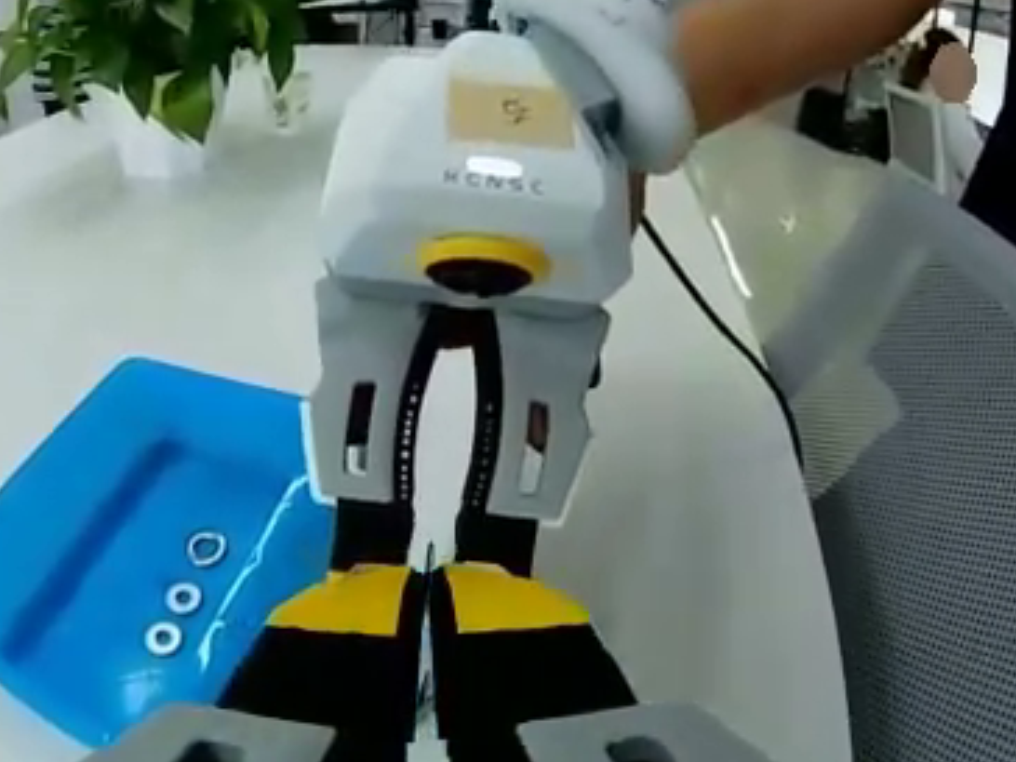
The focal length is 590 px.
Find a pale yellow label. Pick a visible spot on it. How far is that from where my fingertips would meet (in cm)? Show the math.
Where the fingertips would meet: pixel (440, 579), depth ~ 11.6 cm
Pale yellow label: pixel (512, 115), depth ~ 11.0 cm
Forward = object depth - fingertip depth = 11.0 - 11.6 = -0.6 cm
Right of the fingertips ~ 1.4 cm
Down from the fingertips ~ -9.5 cm
Straight-line distance = sqrt(forward**2 + right**2 + down**2) = sqrt((-0.6)**2 + 1.4**2 + (-9.5)**2) = 9.6 cm
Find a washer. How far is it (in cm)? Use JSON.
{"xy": [166, 635], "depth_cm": 19.3}
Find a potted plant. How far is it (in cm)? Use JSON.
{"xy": [146, 20], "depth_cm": 48.7}
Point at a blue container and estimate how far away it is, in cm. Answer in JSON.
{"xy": [48, 590], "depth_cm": 19.8}
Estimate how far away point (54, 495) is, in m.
0.214
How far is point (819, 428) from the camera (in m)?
0.328
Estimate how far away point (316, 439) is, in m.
0.164
